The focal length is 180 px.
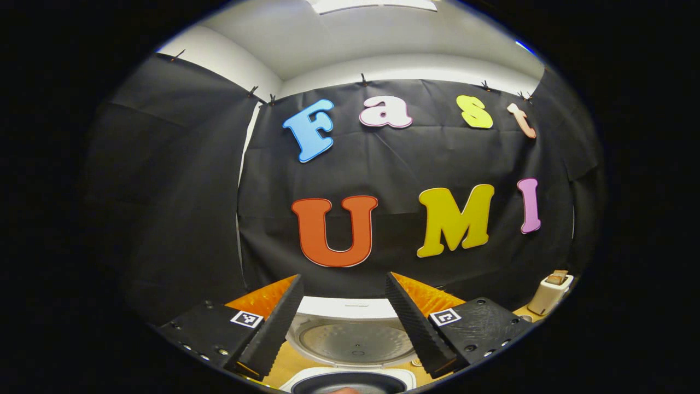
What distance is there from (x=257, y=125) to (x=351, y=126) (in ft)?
1.67

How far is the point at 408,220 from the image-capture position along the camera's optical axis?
56.7 cm

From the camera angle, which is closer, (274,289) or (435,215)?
(274,289)

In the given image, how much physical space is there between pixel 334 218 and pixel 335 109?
568mm

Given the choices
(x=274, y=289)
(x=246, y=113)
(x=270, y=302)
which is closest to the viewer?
(x=270, y=302)

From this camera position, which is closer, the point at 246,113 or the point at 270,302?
the point at 270,302

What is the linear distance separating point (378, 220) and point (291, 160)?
0.45 m

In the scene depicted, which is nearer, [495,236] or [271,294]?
[271,294]

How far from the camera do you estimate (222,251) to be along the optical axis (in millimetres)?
526

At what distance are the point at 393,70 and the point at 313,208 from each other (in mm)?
1260

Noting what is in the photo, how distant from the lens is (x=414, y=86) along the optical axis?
0.64 metres

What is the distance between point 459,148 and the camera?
0.55 m

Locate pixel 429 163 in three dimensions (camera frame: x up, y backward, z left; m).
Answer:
(0.145, -0.577, -0.292)

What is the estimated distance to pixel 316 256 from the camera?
597mm

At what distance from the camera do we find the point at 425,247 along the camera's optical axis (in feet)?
1.79

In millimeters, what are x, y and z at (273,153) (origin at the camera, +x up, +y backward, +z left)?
(233, -712, 341)

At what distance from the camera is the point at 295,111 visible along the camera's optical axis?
750 mm

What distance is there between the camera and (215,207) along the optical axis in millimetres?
536

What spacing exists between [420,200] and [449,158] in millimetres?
217

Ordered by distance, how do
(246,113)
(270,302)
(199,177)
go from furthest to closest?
(246,113)
(199,177)
(270,302)

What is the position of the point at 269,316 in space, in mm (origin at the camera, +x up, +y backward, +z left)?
(-78, -72, 47)

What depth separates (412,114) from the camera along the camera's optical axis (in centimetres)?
62.4

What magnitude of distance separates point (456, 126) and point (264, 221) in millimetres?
907
